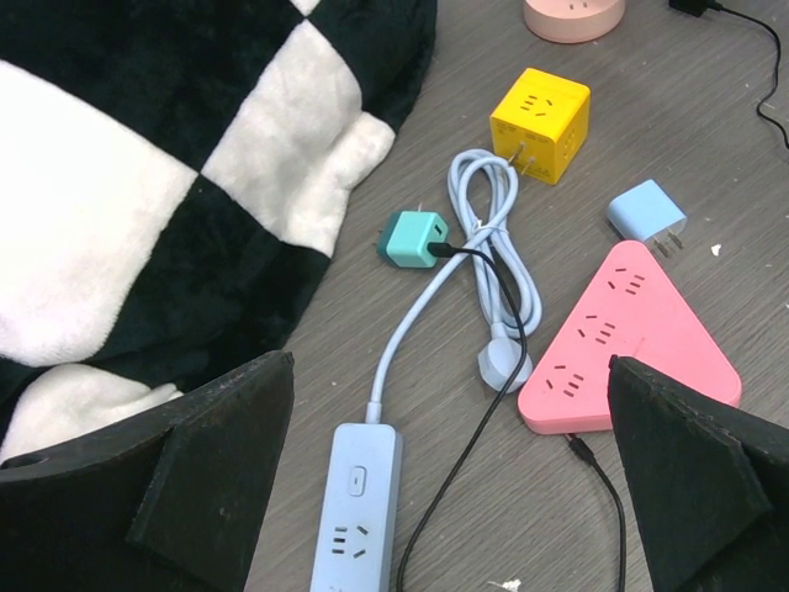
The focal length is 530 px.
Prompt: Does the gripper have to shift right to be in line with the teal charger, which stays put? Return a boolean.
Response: False

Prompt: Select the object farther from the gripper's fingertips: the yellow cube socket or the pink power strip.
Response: The yellow cube socket

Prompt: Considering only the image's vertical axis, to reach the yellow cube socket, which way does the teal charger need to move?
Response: Up

